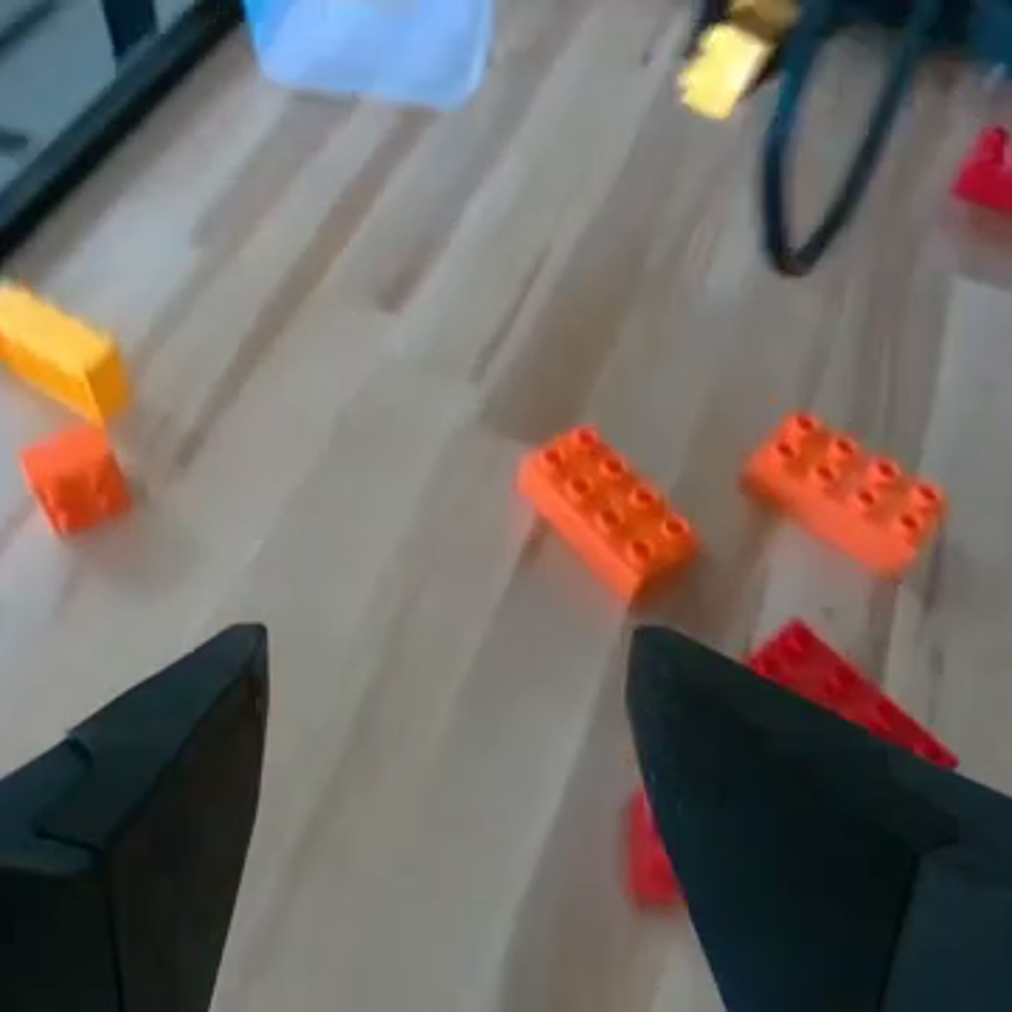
Can the hand, opened 0.06 m, get around the small orange block at (602, 507)? (yes/no) yes
Give the 3D distance separating the yellow block at (46, 347) and the small orange block at (602, 507). 0.225 m
Find the depth of the small orange block at (602, 507). 0.330 m
What would the small orange block at (602, 507) measure tip to tip? 0.065 m
